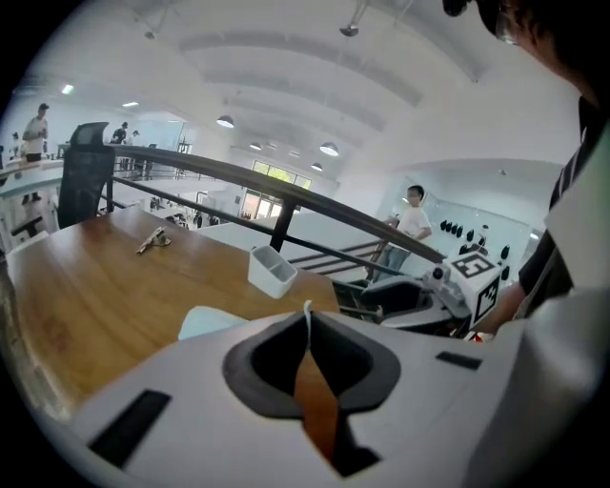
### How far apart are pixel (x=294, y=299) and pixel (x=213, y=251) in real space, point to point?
12.6 in

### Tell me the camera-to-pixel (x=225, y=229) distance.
80.9 in

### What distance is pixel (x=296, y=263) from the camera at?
86.3 in

